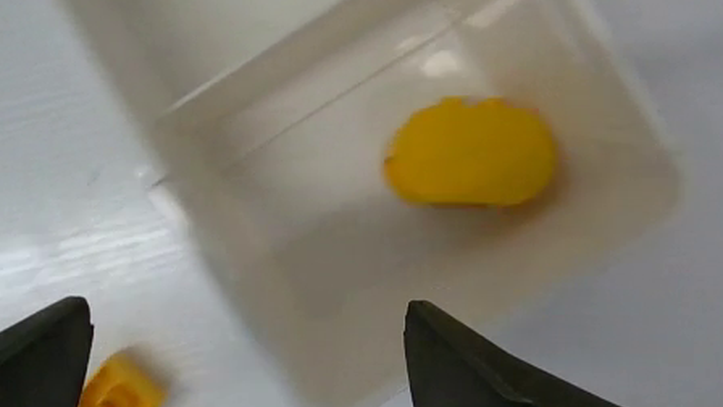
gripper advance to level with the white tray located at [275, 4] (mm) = 177
